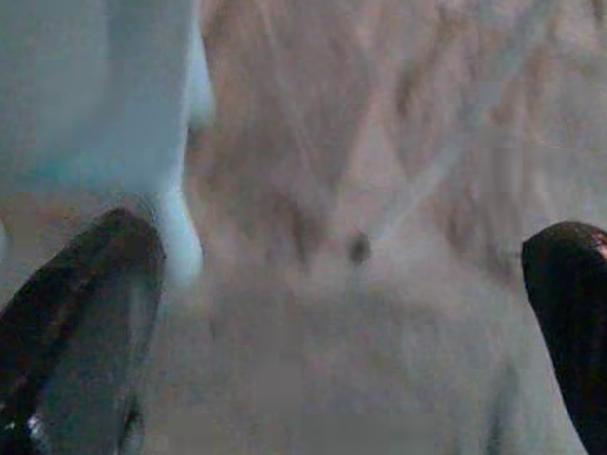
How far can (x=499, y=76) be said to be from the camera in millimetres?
727

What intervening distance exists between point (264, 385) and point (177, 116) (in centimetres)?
39.4

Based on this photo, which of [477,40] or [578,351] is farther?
[477,40]

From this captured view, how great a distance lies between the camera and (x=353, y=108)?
3.047 ft

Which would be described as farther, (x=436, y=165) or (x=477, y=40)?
(x=477, y=40)

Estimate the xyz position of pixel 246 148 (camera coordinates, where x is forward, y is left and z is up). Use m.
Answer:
(0.874, 0.089, 0.125)

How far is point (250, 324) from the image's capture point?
78.8 centimetres

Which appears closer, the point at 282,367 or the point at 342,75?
the point at 282,367

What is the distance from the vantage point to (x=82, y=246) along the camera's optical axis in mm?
79

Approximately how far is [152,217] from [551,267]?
0.58 metres

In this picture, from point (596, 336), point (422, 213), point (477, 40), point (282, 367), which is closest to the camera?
point (596, 336)

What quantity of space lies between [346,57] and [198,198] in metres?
0.36

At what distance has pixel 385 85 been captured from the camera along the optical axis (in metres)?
0.95

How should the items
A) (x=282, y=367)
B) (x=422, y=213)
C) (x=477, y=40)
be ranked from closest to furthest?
(x=282, y=367) < (x=422, y=213) < (x=477, y=40)

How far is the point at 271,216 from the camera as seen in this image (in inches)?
33.34

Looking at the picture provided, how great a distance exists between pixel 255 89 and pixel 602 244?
0.87 meters

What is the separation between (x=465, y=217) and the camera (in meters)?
0.90

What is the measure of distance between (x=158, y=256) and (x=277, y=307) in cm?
71.3

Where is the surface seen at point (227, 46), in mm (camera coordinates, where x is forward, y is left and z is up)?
(921, 127, 305)

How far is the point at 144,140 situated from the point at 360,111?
477 millimetres

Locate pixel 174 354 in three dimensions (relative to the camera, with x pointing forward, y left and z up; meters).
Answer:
(0.753, 0.173, -0.171)

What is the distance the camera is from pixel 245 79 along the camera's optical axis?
2.981 ft

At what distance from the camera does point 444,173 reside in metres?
0.92
